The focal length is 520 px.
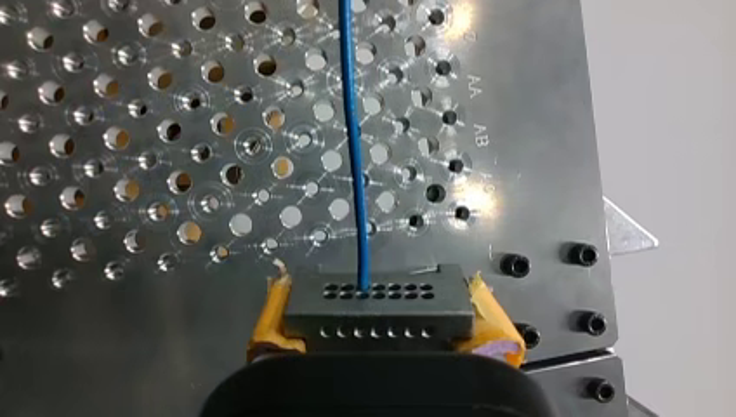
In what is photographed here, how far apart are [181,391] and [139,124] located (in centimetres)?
10.7

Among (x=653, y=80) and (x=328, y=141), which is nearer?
(x=328, y=141)

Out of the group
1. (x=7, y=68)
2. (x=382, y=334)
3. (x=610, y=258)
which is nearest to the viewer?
(x=382, y=334)

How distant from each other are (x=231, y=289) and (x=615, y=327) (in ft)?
0.536

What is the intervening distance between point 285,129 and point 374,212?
0.160ft

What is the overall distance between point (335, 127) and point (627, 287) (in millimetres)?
161

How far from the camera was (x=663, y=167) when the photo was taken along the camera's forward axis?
0.801 ft

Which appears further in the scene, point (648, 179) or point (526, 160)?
point (648, 179)

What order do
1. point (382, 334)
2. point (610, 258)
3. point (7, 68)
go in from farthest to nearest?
point (610, 258), point (7, 68), point (382, 334)

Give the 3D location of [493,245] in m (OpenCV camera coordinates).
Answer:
(0.052, 0.010, 0.221)

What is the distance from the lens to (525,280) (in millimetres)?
223

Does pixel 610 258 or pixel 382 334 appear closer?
pixel 382 334

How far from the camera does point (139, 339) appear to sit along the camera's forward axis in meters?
0.207

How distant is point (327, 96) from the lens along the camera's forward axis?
20.9 cm

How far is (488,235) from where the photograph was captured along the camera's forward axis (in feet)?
0.722

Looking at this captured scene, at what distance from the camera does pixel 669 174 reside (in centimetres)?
24.5

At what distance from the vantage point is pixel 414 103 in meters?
0.213

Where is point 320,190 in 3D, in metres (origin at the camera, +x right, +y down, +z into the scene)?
(-0.020, -0.013, 0.211)

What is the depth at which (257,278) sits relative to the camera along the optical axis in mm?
211

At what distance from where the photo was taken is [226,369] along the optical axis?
8.34 inches

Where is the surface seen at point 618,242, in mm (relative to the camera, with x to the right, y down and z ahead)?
(115, 9, 242)

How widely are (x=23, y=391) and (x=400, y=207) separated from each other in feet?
0.540

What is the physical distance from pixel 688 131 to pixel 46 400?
0.298m
